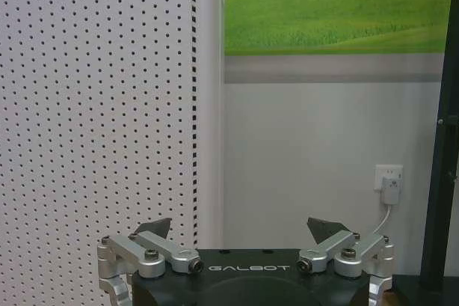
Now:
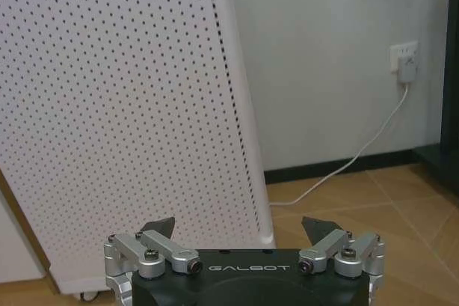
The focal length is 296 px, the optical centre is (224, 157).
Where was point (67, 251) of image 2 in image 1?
out of view
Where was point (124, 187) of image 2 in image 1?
[41, 275]
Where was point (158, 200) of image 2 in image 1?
[79, 300]
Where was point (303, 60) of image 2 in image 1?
[287, 158]
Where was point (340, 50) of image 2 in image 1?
[326, 157]
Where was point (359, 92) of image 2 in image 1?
[340, 203]
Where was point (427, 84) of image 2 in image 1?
[409, 210]
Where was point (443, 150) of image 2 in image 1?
[422, 285]
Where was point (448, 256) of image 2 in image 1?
out of view
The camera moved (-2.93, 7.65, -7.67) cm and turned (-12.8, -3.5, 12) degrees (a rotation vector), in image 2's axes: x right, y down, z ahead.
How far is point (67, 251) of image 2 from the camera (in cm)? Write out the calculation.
Same point in image 1: out of view, so can't triangulate
Depth ≈ 70.9 cm
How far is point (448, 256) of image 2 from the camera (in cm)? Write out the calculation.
Same point in image 1: out of view, so can't triangulate
Depth ≈ 67.2 cm
